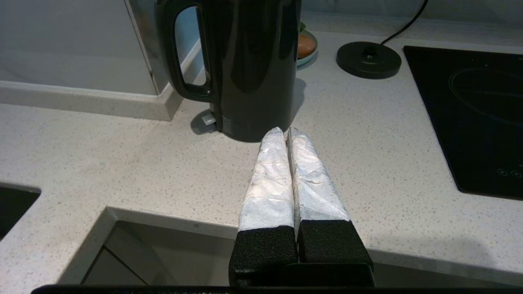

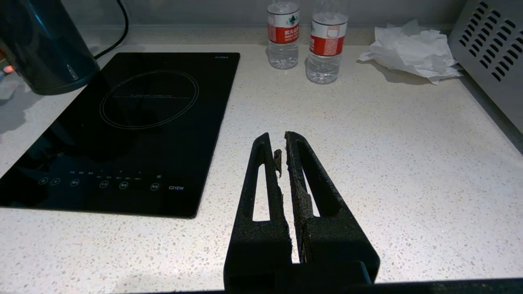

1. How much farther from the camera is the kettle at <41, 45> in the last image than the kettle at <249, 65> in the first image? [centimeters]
12.4
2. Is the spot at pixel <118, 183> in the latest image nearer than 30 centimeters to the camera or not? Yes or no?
No
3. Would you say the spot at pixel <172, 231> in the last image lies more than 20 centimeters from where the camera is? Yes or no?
Yes
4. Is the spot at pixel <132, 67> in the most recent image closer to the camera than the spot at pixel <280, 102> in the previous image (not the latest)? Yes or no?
No
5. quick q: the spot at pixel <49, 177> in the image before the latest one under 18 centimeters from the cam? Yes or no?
No
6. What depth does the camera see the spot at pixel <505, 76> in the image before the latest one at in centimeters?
55.5
